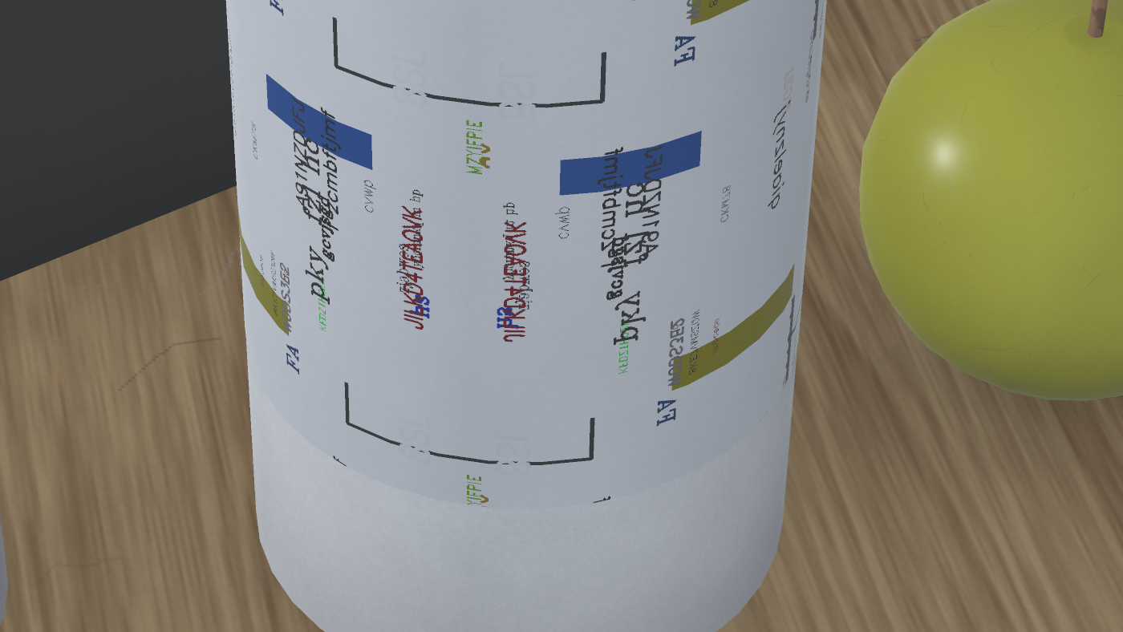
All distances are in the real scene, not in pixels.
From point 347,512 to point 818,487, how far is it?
0.091m

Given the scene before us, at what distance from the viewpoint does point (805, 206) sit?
0.507 metres

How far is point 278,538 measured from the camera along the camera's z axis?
0.539 meters

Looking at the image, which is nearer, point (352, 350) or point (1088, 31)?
point (352, 350)

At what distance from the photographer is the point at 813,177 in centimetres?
63.1

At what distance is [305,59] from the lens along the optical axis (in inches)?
18.29

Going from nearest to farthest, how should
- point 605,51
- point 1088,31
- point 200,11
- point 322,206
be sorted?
point 605,51, point 322,206, point 1088,31, point 200,11

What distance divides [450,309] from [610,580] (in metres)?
0.060

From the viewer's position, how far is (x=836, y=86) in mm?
653

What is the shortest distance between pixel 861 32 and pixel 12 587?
21.6cm

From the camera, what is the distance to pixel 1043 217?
21.28 inches

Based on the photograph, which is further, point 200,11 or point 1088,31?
point 200,11

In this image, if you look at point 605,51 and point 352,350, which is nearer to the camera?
point 605,51

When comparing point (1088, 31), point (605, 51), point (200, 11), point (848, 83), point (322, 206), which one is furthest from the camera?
point (848, 83)

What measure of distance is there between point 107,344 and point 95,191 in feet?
0.103

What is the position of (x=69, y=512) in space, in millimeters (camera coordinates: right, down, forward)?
(-82, 33, 558)

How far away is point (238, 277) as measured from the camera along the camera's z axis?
0.606 m

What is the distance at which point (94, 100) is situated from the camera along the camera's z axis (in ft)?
1.946

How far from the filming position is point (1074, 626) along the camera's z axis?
542mm

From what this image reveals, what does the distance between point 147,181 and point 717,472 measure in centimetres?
14.7

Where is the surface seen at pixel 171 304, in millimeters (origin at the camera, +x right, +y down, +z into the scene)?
(-70, -2, 600)

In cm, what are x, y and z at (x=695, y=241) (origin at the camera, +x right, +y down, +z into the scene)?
(1.9, -1.1, 47.9)
